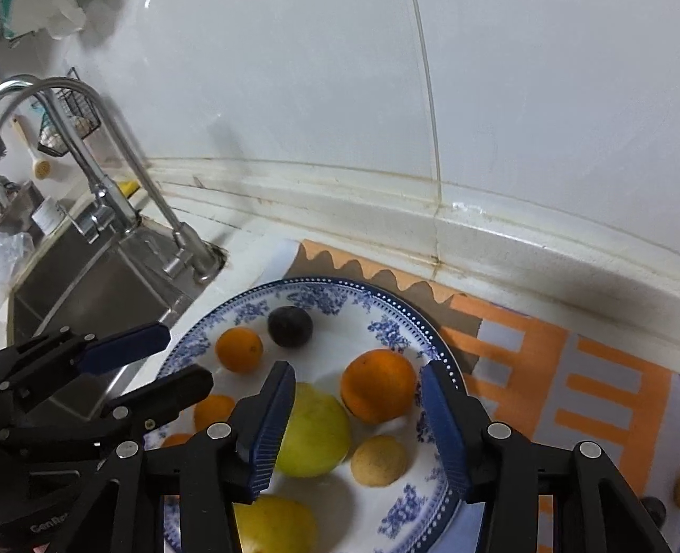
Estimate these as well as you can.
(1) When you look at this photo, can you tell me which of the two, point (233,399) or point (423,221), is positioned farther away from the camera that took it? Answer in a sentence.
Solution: That would be point (423,221).
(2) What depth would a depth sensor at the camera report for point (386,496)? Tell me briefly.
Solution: Somewhere near 13.7 centimetres.
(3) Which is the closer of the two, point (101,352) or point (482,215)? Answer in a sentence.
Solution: Point (101,352) is the nearer one.
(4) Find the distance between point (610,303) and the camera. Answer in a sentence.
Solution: I'd say 15.6 centimetres.
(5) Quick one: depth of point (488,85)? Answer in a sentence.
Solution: Point (488,85) sits about 13.3 centimetres away.
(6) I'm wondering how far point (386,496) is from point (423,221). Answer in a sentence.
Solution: My estimate is 17.3 centimetres.
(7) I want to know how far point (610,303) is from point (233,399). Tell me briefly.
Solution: Approximately 24.8 centimetres.
